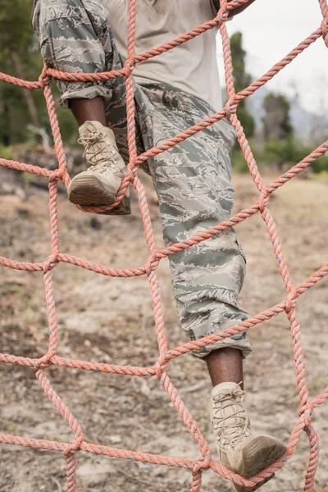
What's the minimum gripper opening that fits around the tan combat boot at x=239, y=435?
0.12 meters
What's the spatial distance between the tan combat boot at x=239, y=435 and the boot sole at x=258, y=458?
0.10 meters
